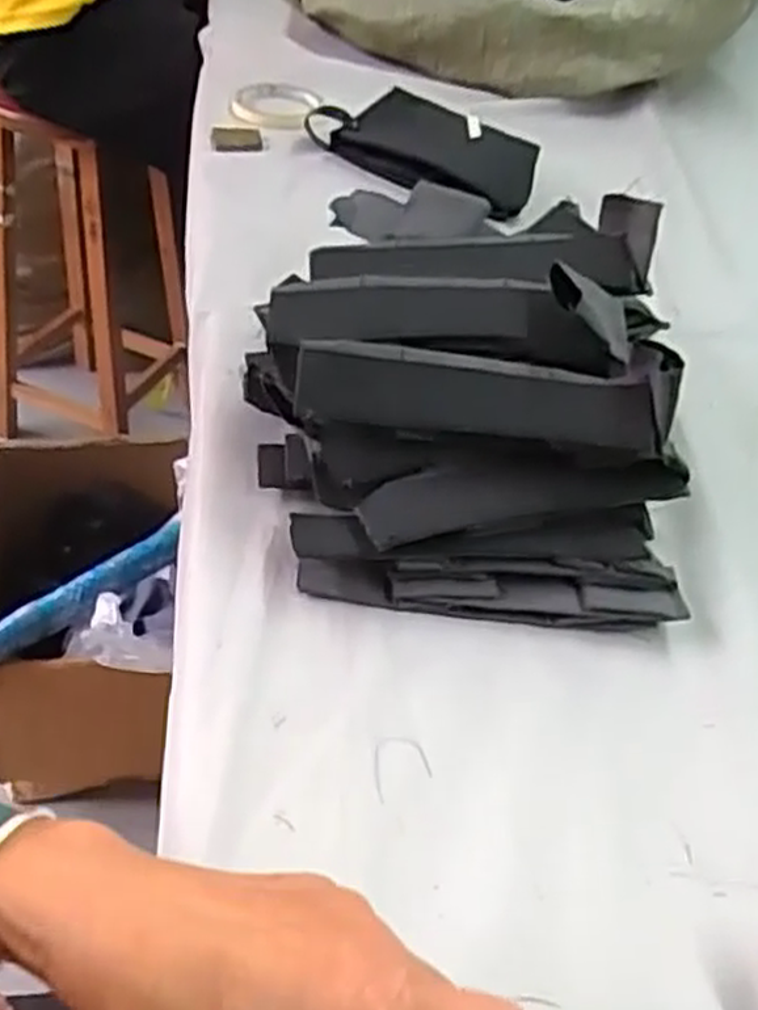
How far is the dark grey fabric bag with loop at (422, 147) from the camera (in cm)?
86.0
